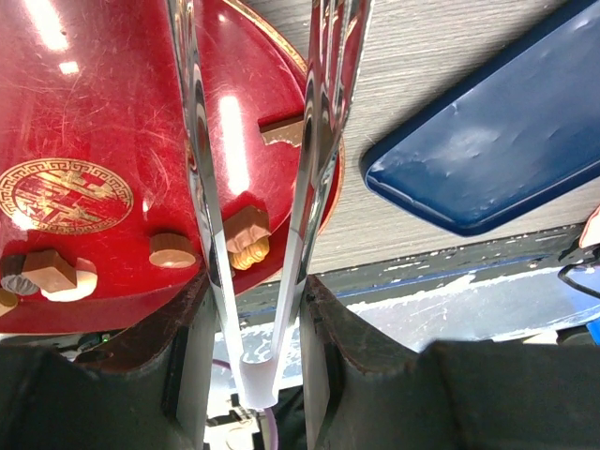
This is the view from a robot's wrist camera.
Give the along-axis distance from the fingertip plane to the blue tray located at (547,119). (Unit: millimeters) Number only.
127
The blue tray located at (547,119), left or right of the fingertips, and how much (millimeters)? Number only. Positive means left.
-178
